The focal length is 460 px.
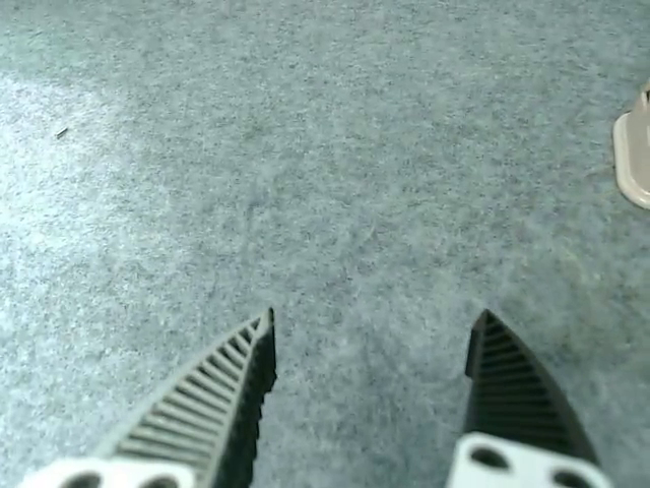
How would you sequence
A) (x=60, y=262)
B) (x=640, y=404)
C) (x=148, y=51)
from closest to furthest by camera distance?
(x=640, y=404), (x=60, y=262), (x=148, y=51)

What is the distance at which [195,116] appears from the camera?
249 mm

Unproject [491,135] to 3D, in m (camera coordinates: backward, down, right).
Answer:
(-0.223, -0.054, 0.081)

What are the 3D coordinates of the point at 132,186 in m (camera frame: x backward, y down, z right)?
(-0.229, -0.030, -0.095)

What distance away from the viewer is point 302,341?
18.2 centimetres

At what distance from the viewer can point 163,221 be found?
21.7 centimetres

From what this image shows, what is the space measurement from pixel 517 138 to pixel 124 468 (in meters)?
0.212

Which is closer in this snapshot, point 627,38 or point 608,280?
point 608,280

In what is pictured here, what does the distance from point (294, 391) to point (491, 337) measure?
0.275 ft

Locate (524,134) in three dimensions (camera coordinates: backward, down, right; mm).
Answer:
(-221, -54, 96)

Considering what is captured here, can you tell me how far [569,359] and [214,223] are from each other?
0.157 meters

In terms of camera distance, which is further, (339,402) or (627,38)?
(627,38)

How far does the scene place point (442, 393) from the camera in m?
0.168

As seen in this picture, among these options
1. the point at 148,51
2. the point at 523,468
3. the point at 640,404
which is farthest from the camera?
the point at 148,51

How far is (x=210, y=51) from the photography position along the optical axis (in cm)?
27.4

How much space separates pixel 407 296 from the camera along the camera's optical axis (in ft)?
0.614

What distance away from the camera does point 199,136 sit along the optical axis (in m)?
0.241

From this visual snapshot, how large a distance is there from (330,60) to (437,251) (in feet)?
0.441

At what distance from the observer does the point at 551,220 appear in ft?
0.647

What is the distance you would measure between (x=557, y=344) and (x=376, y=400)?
0.233 ft

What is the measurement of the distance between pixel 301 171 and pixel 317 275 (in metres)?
0.057

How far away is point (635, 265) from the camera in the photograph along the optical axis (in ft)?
0.602

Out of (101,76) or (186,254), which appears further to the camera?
(101,76)
